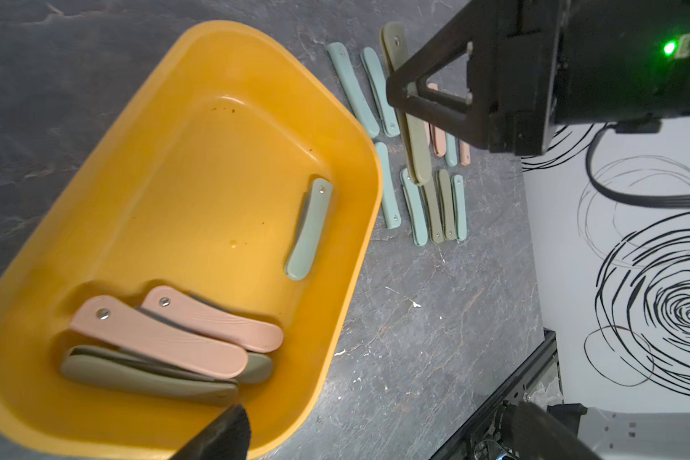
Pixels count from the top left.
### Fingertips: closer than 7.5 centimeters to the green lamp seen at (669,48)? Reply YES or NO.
NO.

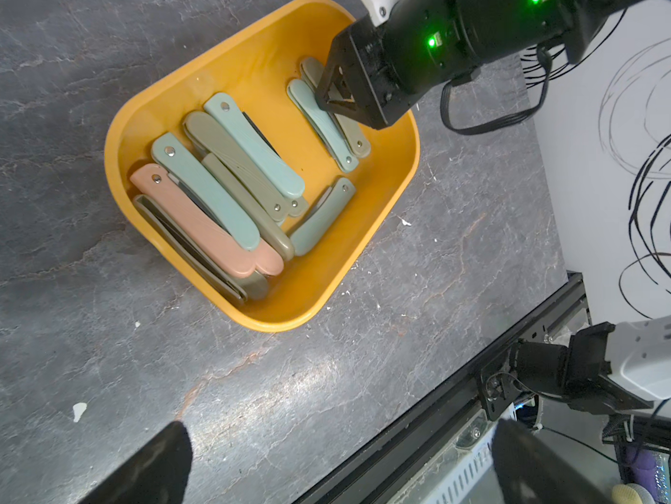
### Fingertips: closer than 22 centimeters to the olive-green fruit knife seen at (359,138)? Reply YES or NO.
NO.

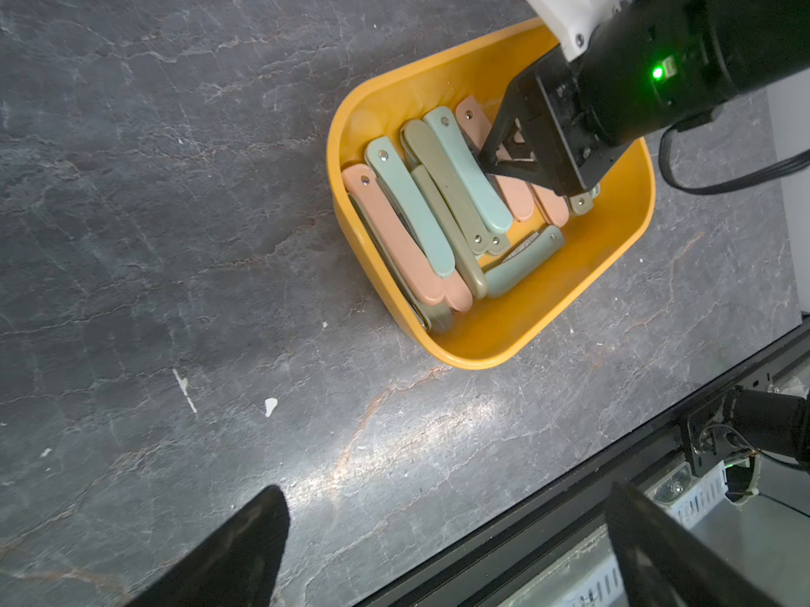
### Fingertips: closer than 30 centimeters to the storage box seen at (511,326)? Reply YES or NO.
YES.

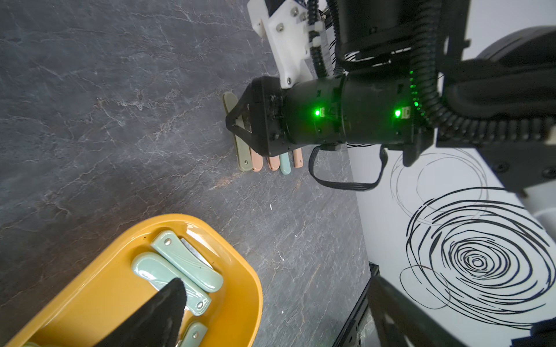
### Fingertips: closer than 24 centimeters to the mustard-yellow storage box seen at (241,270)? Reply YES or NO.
YES.

